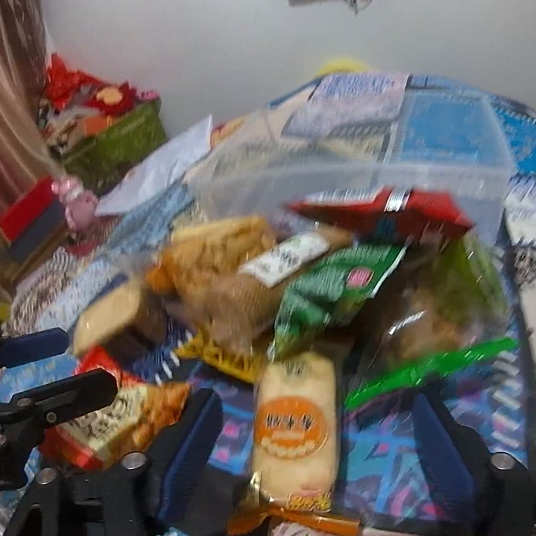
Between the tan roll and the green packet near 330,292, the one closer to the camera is the green packet.
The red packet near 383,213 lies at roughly 14.1 centimetres from the camera.
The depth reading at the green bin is 113.7 centimetres.
